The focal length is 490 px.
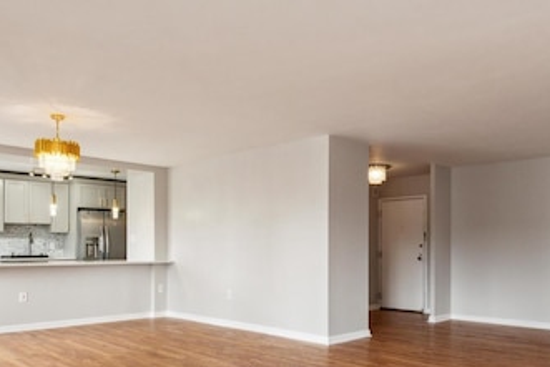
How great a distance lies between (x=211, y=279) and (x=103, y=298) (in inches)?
66.7

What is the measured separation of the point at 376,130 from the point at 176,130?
7.04ft

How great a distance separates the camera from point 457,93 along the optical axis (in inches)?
158

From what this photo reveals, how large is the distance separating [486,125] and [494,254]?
2835 mm

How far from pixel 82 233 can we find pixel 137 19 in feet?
23.8

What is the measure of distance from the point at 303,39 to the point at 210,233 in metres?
4.59

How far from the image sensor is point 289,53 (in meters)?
3.30

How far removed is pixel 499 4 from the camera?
258 centimetres

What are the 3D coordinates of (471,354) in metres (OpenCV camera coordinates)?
(2.05, 1.78, 4.81)

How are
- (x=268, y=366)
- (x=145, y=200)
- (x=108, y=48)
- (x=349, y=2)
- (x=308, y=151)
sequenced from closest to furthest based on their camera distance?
1. (x=349, y=2)
2. (x=108, y=48)
3. (x=268, y=366)
4. (x=308, y=151)
5. (x=145, y=200)

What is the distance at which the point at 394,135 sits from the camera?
5549mm

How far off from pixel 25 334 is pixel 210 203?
2.89 m

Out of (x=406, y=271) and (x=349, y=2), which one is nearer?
(x=349, y=2)

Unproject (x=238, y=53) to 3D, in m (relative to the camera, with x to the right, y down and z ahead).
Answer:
(-0.22, -0.81, 3.33)

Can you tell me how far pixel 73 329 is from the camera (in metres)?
6.63

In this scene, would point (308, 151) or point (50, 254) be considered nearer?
point (308, 151)

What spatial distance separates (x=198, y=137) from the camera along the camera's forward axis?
5.85 meters

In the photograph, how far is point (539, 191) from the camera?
6677 millimetres

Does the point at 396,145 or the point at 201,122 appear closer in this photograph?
the point at 201,122

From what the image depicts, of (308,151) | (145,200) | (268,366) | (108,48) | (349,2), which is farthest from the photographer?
(145,200)

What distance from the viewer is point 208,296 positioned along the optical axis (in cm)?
712

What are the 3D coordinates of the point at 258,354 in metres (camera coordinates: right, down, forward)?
(-0.17, 1.76, 4.90)

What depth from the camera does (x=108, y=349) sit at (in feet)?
17.3
